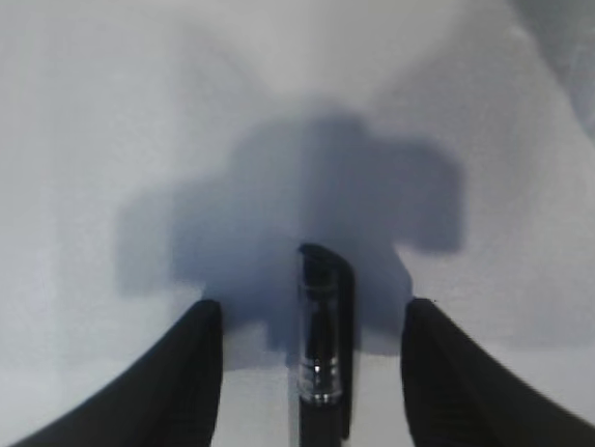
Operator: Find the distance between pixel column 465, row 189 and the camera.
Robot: It's about 11.7cm away.
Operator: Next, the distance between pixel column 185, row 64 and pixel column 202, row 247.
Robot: Around 4.0cm.
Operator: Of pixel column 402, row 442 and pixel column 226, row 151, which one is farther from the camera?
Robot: Pixel column 402, row 442 is the more distant one.
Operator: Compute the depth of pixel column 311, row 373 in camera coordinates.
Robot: Maybe 12.1cm.
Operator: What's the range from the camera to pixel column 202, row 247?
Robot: About 11.6cm from the camera.
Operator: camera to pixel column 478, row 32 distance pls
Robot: Close to 10.8cm.
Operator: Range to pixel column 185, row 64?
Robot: I'd estimate 10.6cm.
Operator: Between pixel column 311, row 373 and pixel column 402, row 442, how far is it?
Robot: roughly 3.4cm
